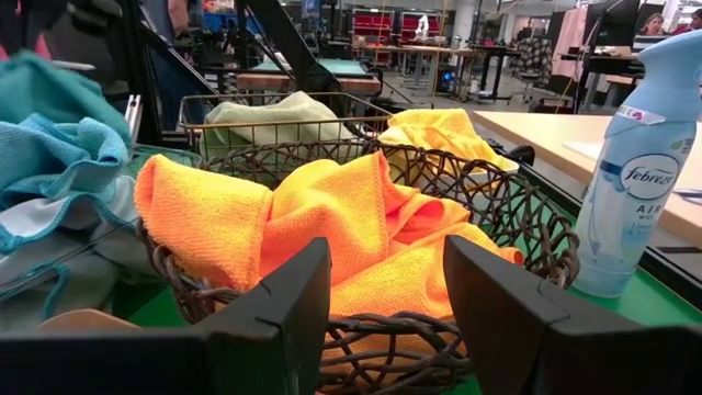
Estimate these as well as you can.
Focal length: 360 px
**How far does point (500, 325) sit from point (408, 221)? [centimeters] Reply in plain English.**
Roughly 18.1 cm in a straight line.

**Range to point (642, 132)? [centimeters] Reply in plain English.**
Roughly 29.6 cm.

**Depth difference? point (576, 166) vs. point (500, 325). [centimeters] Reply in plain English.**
61.7 cm.

